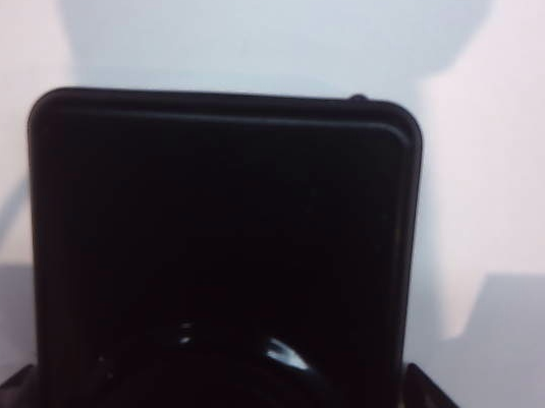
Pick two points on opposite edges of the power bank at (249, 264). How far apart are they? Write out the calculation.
Real size ≈ 6.7 cm
Opposite edges: (35, 264), (409, 264)
Size in the image = 409 − 35 = 374 px
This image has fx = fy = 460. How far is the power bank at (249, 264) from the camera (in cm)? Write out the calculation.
Distance = focal length × real size / size in the image = 460 × 6.7 / 374 = 8.2 cm
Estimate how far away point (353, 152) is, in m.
0.078
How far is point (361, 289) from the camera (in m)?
0.081
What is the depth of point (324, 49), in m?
0.090
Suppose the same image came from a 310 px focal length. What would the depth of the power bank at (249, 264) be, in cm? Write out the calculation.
Distance = focal length × real size / size in the image = 310 × 6.7 / 374 = 5.6 cm
